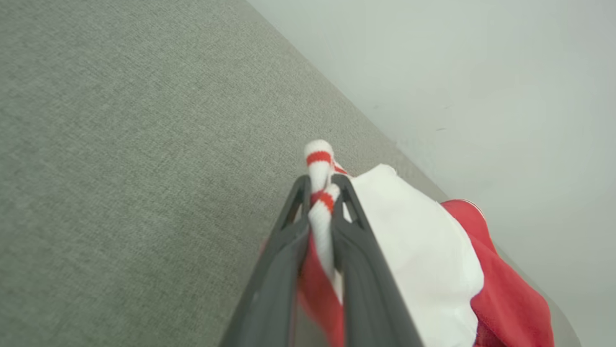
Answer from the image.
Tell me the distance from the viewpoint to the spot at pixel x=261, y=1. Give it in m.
About 0.457 meters.
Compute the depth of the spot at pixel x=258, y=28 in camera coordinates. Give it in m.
That's 0.267 meters.
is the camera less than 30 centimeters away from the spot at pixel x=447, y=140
No
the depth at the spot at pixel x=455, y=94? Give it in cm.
49.2 centimeters or so.
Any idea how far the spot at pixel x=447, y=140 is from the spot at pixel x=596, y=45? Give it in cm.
Somewhere around 25.3 centimeters.
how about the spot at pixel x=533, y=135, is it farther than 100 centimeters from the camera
No
